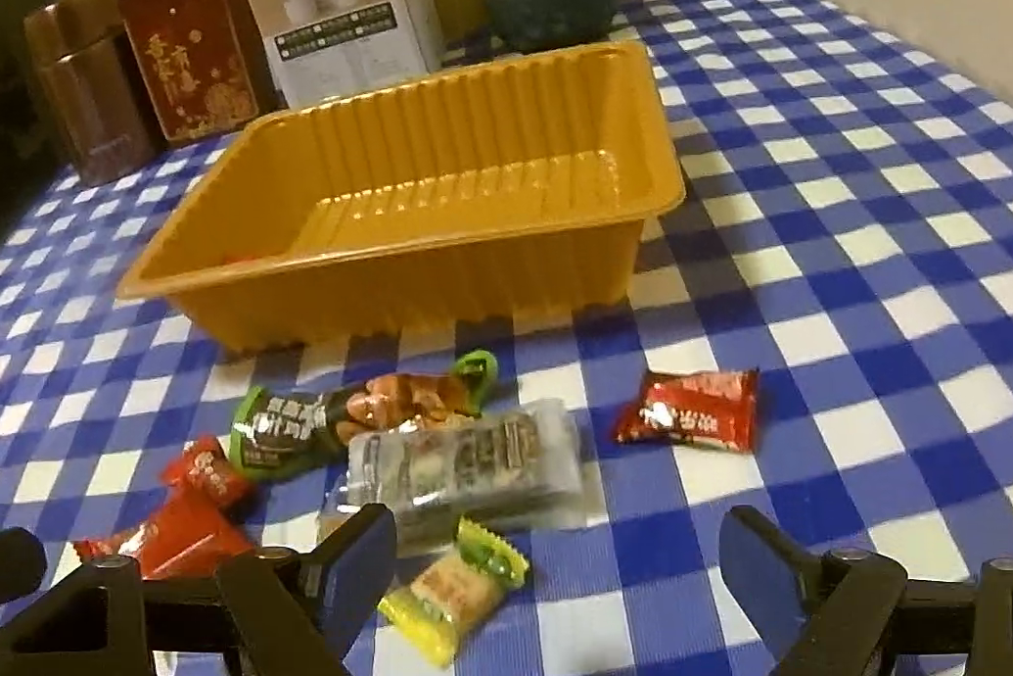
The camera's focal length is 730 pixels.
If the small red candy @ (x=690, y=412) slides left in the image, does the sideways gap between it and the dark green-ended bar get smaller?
Yes.
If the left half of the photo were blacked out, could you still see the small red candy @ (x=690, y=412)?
Yes.
